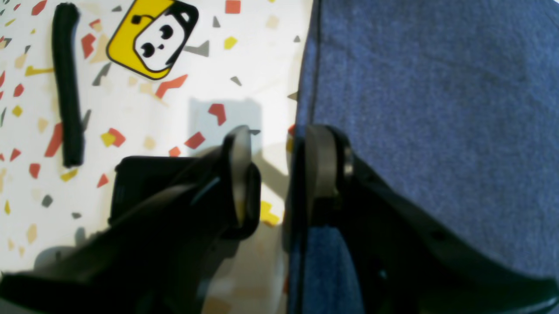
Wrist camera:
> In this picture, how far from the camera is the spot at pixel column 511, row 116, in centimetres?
11.5 cm
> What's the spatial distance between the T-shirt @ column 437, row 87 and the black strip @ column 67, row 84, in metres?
0.207 m
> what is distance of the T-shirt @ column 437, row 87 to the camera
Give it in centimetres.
12.1 cm
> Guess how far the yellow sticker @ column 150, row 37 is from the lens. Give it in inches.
5.6 in
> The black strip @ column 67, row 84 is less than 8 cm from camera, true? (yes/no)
No
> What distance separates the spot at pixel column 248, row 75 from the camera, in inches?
5.2 in
